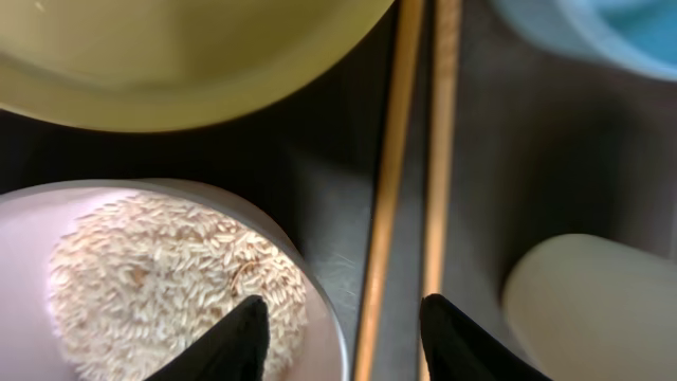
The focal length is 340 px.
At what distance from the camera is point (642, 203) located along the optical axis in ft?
0.508

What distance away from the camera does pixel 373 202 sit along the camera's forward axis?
13.8cm

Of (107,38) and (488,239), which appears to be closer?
(107,38)

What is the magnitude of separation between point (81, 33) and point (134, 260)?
0.255 feet

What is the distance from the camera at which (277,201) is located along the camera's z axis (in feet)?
0.435

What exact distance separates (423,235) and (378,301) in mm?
35

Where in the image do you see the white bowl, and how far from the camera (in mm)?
(318, 308), 133 mm

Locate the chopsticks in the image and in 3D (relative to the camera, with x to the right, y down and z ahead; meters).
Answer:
[394,153], at (0.020, -0.014, 0.129)

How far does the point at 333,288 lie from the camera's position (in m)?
0.147

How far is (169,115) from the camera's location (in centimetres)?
10.6

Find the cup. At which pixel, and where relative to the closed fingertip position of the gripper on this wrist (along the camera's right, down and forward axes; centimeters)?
[592,308], offset (8.4, 0.5, 1.7)

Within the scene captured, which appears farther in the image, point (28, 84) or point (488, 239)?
point (488, 239)

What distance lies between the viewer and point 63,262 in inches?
4.81

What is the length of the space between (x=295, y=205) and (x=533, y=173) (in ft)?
0.328

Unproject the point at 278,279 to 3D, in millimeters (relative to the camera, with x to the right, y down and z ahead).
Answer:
(-24, 34, 131)

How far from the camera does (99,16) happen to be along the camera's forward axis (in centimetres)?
10.8

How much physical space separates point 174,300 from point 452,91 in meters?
0.128

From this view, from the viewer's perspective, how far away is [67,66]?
11.1 centimetres

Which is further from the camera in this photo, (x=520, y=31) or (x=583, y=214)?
(x=583, y=214)

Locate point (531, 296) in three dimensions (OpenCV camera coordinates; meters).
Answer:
(0.077, 0.043, 0.138)
